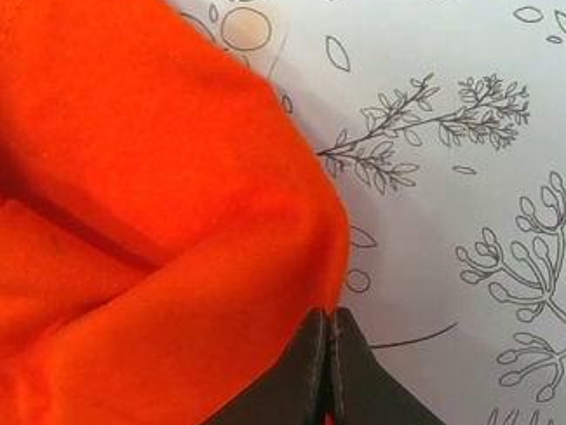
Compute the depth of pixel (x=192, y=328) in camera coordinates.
About 6.4 inches.
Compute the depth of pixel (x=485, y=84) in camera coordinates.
About 6.5 inches.
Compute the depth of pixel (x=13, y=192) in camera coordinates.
About 7.1 inches.
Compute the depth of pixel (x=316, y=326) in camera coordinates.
About 5.1 inches.
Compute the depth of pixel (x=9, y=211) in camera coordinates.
About 6.6 inches.
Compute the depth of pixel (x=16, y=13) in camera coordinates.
About 6.8 inches.
